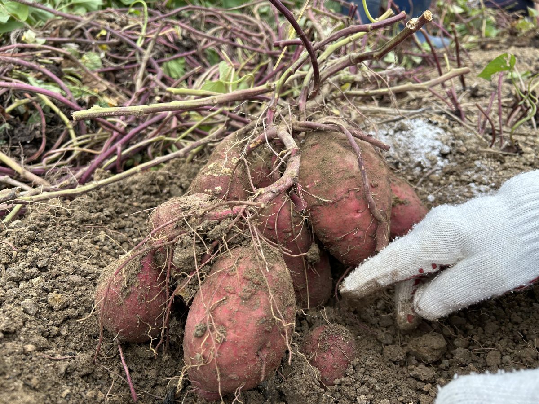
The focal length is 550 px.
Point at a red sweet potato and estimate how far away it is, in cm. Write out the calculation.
Position in the image: (239, 323)
Edges: (210, 398), (265, 250)
Size in pixels = √((265 - 210)² + (398 - 250)²) = 158 px
True size ≈ 12.2 cm
Distance = focal length · true size / size in pixels = 550 · 12.2 / 158 = 42.5 cm
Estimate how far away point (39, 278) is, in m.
0.47
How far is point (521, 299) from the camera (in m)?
0.51
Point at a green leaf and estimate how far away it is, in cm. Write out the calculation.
Position in the image: (498, 65)
Edges: (479, 76), (514, 57)
Size in pixels = √((514 - 479)² + (76 - 57)²) = 40 px
True size ≈ 4.5 cm
Distance = focal length · true size / size in pixels = 550 · 4.5 / 40 = 61.9 cm
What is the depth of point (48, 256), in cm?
48.9
